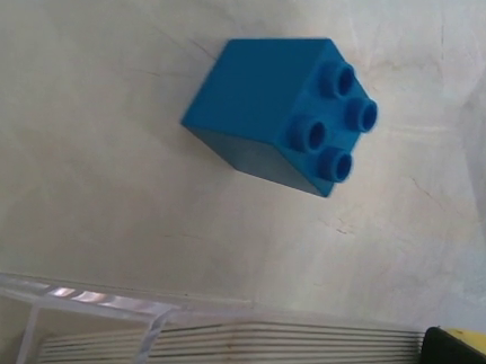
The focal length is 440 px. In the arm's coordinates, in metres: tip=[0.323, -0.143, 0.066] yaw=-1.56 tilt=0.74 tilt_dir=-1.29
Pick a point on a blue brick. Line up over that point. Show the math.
Blue brick: pixel (278, 116)
Spot straight below the gripper: (202, 352)
Offset right in the image ≈ 0.034 m
Offset up in the image ≈ 0.046 m
Image right, in the arm's axes = (cos(yaw), sin(yaw)) = (cos(-1.56), sin(-1.56)) = (0.011, -1.000)
Image up, in the arm's axes = (-sin(yaw), cos(yaw)) = (1.000, 0.011)
Move = offset right * image right + offset up * image up = 0.034 * (0.011, -1.000) + 0.046 * (1.000, 0.011) = (0.046, -0.033) m
New position = tip + move = (0.323, -0.143) + (0.046, -0.033) = (0.369, -0.176) m
Distance to move = sqrt(0.046^2 + (-0.033)^2) = 0.057 m
Lined up to begin with (within 0.02 m)? 0.057 >= 0.02, so no
